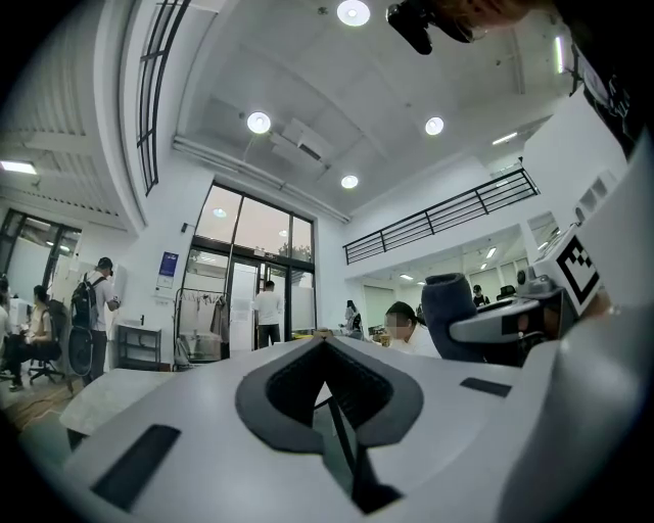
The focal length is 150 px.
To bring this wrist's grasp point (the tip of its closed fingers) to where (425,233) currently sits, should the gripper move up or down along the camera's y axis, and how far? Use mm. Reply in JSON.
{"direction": "up", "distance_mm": 838}

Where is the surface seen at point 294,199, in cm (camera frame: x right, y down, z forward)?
(-88.1, -201.4, 471.1)

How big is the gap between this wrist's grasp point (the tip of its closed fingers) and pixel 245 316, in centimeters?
369.7

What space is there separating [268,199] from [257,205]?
39.9cm

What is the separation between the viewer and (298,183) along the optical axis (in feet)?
15.548

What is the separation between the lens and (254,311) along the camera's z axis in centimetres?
334.8

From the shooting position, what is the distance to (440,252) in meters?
3.383

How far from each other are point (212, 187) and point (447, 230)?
239.86 inches

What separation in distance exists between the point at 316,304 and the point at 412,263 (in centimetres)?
308.1

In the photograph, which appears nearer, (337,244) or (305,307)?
(305,307)

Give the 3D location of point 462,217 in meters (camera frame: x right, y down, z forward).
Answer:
(3.459, -1.125, 2.973)

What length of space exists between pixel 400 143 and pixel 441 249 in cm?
348.2

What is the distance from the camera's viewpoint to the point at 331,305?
4550 millimetres

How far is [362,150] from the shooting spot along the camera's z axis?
4.178 m

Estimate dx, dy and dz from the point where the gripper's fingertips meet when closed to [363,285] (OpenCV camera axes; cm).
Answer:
(158.9, 85.1, 578.4)

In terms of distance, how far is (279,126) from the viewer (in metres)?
3.321

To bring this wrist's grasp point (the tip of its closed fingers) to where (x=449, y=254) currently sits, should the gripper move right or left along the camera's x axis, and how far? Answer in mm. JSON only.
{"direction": "right", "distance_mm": 3859}

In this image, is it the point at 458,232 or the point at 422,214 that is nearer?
the point at 458,232

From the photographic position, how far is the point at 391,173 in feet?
14.901

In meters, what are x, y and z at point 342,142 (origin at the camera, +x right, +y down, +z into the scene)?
(0.617, -3.621, 3.955)

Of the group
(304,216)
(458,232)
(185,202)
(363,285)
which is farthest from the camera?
(363,285)

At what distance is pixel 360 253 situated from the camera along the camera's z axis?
5.174m

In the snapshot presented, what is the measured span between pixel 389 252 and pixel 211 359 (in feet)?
16.843

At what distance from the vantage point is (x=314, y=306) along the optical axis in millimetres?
4526

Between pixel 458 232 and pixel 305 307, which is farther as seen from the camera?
pixel 305 307

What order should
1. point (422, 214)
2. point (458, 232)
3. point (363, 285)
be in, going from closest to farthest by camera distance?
1. point (458, 232)
2. point (422, 214)
3. point (363, 285)

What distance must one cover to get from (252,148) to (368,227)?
14.339 feet
